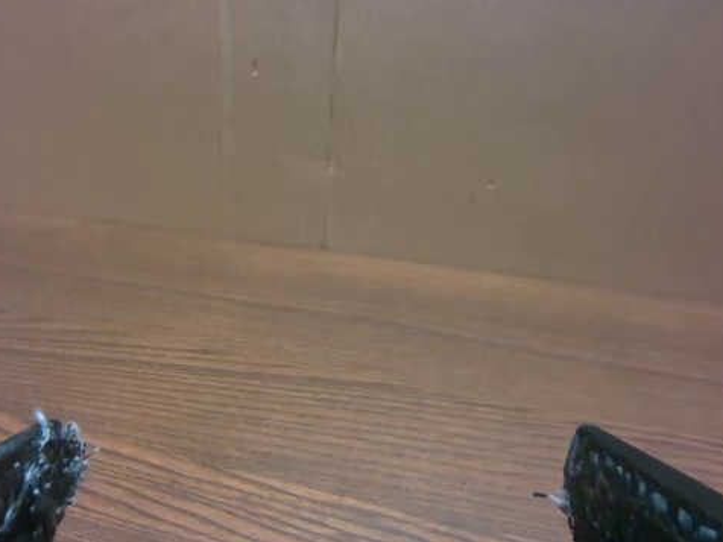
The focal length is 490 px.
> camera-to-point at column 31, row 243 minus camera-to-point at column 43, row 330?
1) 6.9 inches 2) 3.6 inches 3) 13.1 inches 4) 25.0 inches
1
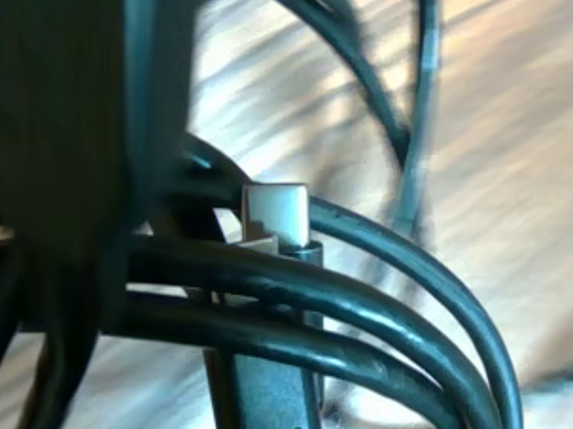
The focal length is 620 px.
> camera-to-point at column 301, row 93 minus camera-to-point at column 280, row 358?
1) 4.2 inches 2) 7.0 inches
1
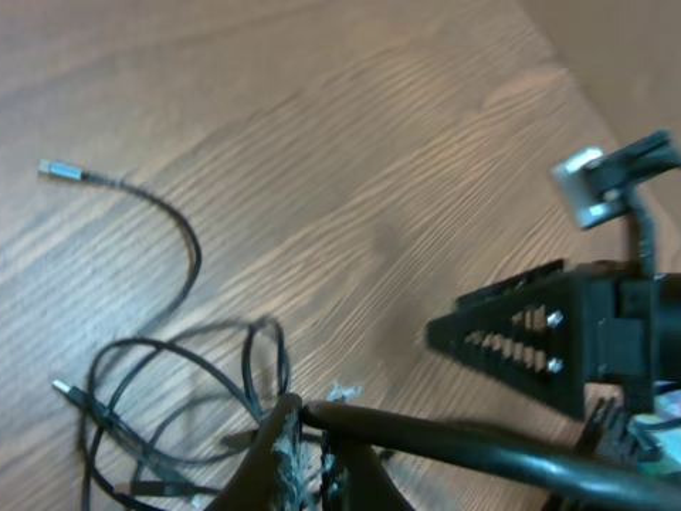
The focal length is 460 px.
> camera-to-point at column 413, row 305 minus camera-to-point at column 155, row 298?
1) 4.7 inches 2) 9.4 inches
1
